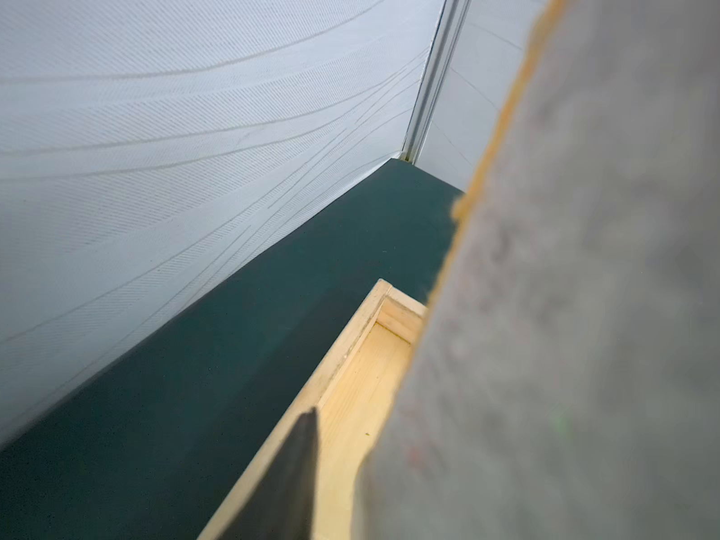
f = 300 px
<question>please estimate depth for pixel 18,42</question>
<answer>132 mm.</answer>
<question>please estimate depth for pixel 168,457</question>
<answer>238 mm.</answer>
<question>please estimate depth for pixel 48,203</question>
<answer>173 mm.</answer>
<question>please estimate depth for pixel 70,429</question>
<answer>238 mm.</answer>
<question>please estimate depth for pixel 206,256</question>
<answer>306 mm.</answer>
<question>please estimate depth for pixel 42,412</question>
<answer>235 mm.</answer>
